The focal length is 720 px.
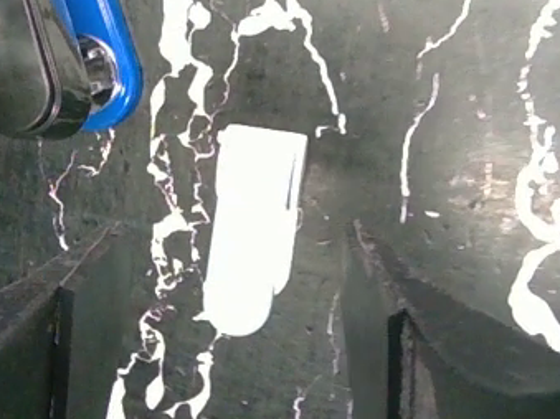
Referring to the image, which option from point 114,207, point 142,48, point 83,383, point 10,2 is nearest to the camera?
point 83,383

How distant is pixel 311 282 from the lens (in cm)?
27.1

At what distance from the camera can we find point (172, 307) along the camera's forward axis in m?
0.281

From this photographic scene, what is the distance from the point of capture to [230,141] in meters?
0.231

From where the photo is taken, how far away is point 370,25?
0.239m

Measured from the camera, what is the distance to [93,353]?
12.3 centimetres

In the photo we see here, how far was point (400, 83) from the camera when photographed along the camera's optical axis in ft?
0.800

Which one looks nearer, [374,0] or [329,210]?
[374,0]

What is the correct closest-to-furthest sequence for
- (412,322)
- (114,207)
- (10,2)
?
(412,322)
(10,2)
(114,207)

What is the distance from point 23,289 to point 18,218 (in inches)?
7.17

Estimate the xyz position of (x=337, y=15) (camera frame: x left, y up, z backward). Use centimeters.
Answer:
(-1.9, 6.6, -23.9)

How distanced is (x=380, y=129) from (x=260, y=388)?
11.4 centimetres

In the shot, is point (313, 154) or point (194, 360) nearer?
point (313, 154)

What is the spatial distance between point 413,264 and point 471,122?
0.183 feet

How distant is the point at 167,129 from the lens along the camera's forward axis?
25.8cm

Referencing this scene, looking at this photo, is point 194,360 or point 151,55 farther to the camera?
point 194,360

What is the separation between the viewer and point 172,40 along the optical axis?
0.813ft

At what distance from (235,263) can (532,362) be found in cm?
15.7

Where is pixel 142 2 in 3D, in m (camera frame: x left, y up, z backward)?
(0.048, 0.072, -0.244)

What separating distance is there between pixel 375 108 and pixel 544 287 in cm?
9.0

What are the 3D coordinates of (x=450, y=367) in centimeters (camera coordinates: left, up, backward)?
(-1.7, -1.6, -7.5)

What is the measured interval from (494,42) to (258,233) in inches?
3.97

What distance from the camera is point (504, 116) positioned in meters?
0.243
